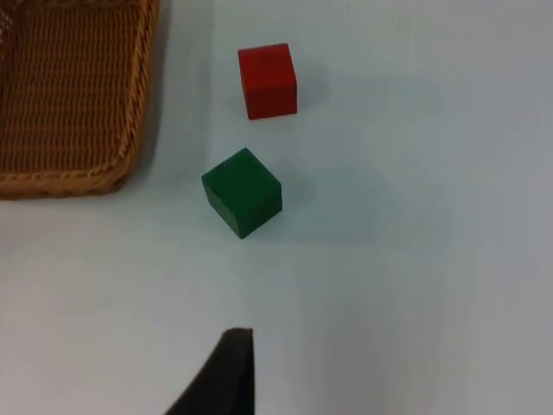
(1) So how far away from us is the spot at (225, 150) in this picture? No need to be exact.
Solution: approx. 52 cm
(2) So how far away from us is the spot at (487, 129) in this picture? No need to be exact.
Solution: approx. 52 cm
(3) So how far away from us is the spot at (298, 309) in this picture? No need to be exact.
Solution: approx. 44 cm
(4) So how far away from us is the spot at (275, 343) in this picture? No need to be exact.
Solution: approx. 43 cm
